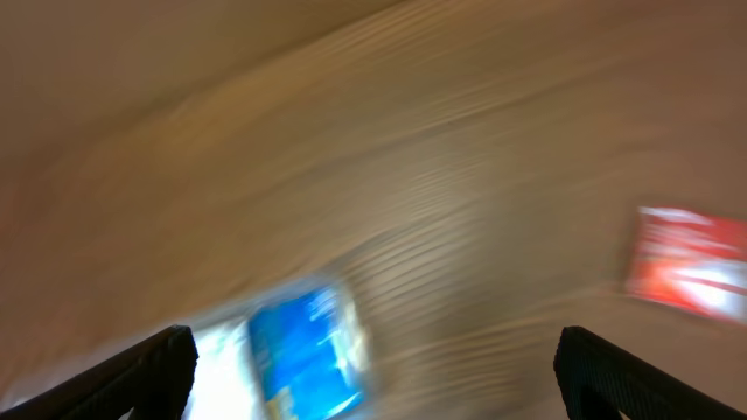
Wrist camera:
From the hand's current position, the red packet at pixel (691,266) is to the right.
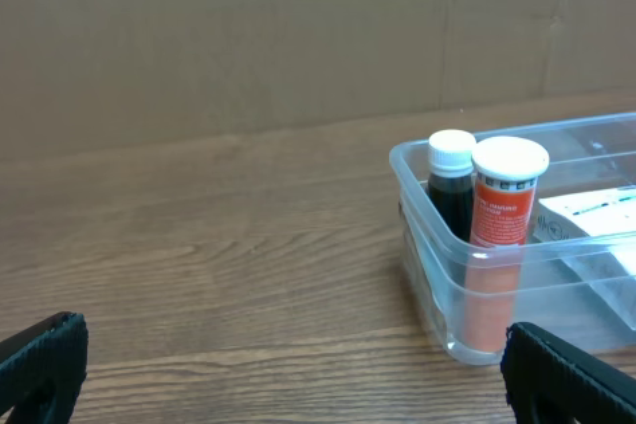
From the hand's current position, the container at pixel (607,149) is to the right.
